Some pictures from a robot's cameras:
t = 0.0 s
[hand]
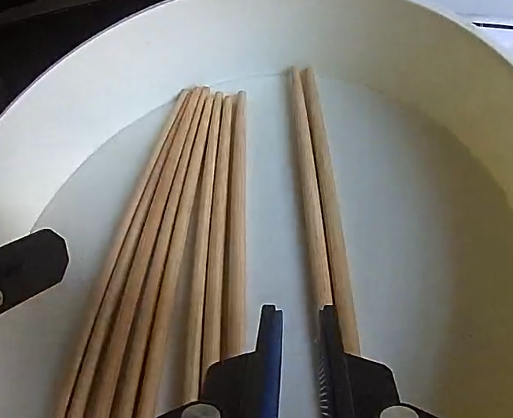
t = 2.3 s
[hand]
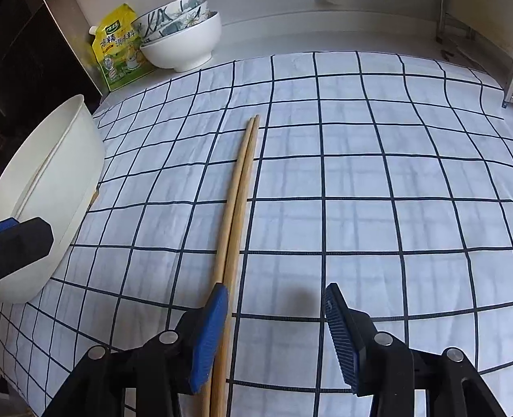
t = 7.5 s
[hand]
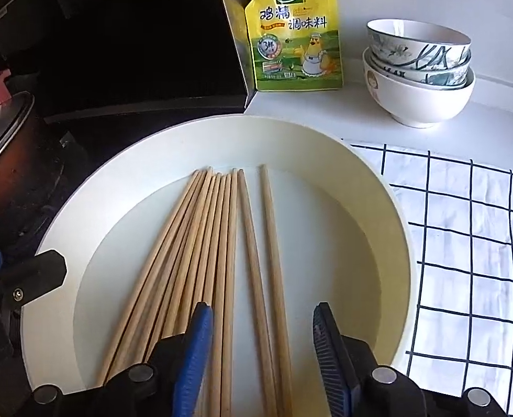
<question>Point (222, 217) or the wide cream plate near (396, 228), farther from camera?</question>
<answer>point (222, 217)</answer>
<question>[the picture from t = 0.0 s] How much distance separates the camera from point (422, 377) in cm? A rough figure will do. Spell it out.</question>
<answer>sixteen centimetres</answer>
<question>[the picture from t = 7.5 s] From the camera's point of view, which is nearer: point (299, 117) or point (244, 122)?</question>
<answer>point (244, 122)</answer>
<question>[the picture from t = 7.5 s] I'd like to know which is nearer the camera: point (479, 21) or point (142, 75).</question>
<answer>point (479, 21)</answer>
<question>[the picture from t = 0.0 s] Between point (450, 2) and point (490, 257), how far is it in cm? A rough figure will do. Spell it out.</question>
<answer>nineteen centimetres</answer>
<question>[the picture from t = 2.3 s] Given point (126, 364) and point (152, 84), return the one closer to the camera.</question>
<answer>point (126, 364)</answer>
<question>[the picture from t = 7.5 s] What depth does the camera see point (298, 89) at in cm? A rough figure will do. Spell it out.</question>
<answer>forty-three centimetres</answer>
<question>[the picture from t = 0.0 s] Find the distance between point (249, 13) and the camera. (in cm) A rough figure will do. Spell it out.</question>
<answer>twenty-two centimetres</answer>
